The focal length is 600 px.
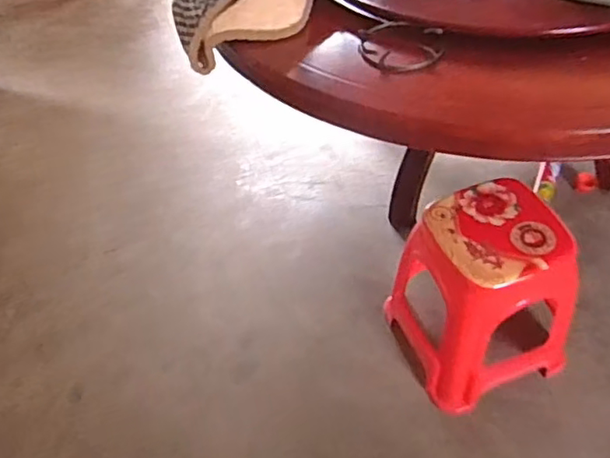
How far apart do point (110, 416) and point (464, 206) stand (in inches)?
41.77

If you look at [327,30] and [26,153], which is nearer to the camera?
[327,30]

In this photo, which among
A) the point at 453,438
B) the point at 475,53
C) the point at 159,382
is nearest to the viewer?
the point at 475,53

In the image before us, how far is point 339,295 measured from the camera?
5.571 ft

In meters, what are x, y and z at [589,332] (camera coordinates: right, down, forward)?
(0.740, 0.268, 1.564)

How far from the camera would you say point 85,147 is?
218.3 centimetres

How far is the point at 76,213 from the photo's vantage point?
2011 millimetres

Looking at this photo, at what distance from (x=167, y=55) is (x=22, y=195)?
969 millimetres

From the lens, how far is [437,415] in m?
1.487

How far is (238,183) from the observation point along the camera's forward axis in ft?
6.862

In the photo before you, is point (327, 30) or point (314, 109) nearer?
point (314, 109)

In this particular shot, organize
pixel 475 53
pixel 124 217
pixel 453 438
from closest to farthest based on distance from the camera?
1. pixel 475 53
2. pixel 453 438
3. pixel 124 217

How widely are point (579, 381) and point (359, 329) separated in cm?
56.3

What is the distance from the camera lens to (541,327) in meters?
1.544

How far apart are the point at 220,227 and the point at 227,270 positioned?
198 millimetres

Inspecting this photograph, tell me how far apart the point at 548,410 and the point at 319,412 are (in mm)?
564

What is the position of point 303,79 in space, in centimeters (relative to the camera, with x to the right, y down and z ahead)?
(-0.3, -32.3, 130.0)

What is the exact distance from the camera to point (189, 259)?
192.0 cm

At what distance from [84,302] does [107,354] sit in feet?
0.654

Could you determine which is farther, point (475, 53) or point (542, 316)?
point (542, 316)

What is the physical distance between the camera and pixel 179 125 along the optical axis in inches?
90.41

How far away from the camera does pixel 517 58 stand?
50.71 inches

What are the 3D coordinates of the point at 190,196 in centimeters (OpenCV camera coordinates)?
(-39.6, -11.2, 207.4)
